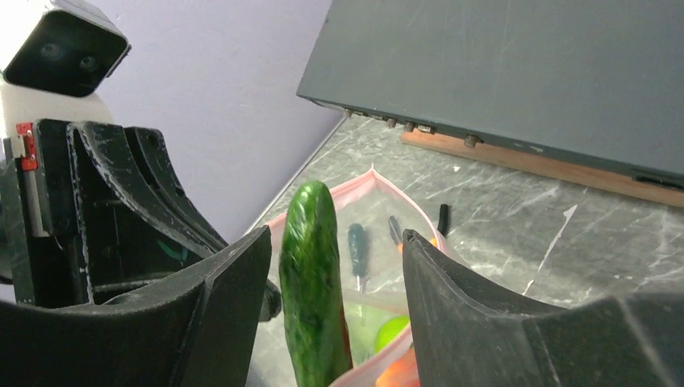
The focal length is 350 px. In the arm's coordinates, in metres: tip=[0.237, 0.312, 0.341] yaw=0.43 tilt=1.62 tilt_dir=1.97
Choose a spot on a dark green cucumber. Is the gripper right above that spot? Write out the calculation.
Dark green cucumber: at (317, 334)
Where the gripper would land: (334, 235)
Gap right in the image ≈ -0.021 m
Gap up in the image ≈ -0.031 m
Image right, in the arm's axes = (cos(yaw), sin(yaw)) = (cos(0.43), sin(0.43)) = (0.909, 0.417)
Image up, in the arm's axes = (-sin(yaw), cos(yaw)) = (-0.417, 0.909)
Move = gap right × image right + gap up × image up = -0.021 × (0.909, 0.417) + (-0.031) × (-0.417, 0.909) = (-0.006, -0.037) m
Goal = tip + move = (0.237, 0.312) + (-0.006, -0.037) = (0.231, 0.275) m
Distance to move = √((-0.006)² + (-0.037)²) = 0.037 m
Lined up (within 0.02 m)? 0.037 ≥ 0.02, so no
